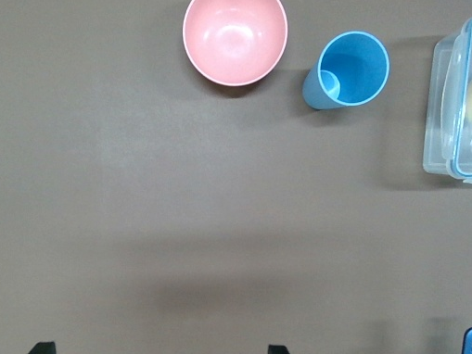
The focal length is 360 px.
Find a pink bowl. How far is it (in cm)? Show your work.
Location: (235, 37)
Edge pixels: (184, 42), (286, 42)
Apparent size = 286 − 184 = 102 px
Actual size ≈ 13.4 cm
Distance from the camera = focal length × actual size ÷ apparent size = 360 × 13.4 ÷ 102 = 47.3 cm
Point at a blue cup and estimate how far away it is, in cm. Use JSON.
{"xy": [348, 76], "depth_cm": 48.9}
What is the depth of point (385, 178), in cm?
53.3
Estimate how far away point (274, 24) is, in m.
0.48
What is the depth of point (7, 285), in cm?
56.2
